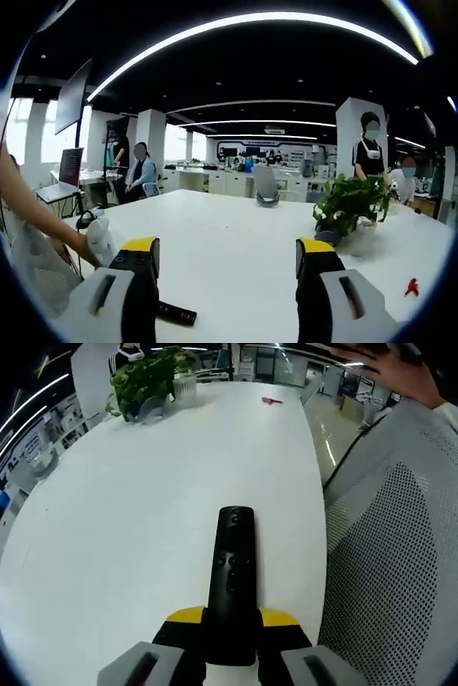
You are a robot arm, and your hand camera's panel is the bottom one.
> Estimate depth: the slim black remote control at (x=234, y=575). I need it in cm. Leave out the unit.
11.9
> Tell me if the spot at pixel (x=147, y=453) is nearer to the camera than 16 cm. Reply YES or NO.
NO
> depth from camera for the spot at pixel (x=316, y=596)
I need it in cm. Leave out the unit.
12.9
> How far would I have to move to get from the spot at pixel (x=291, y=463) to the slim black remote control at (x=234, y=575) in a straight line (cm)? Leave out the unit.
21.9
